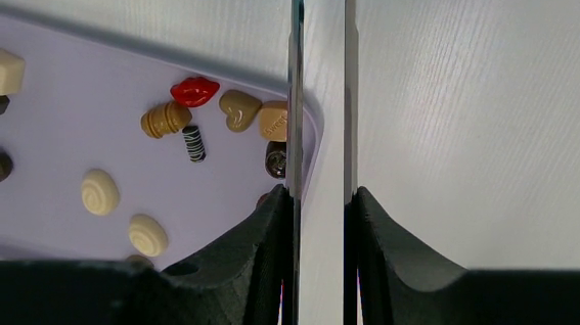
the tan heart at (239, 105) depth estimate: 269 millimeters
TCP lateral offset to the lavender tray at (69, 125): Left 190 millimeters
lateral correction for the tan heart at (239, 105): Left 57 millimeters
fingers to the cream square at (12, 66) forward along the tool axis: 129 millimeters
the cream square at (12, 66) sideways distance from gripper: Left 211 millimeters
